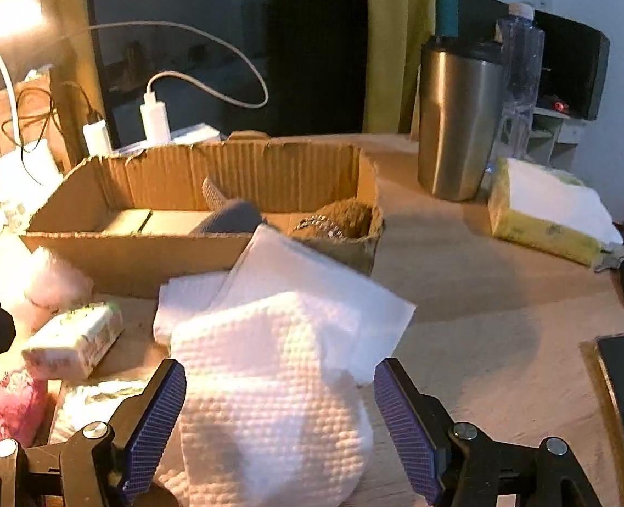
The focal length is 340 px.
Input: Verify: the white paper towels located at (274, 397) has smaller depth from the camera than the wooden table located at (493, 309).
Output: yes
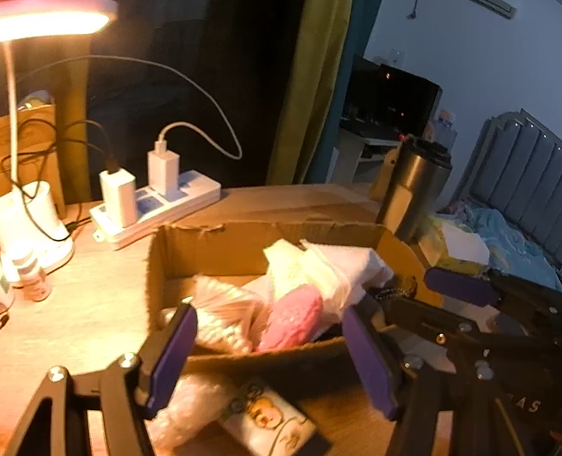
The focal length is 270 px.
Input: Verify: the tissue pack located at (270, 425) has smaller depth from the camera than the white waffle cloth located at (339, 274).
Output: yes
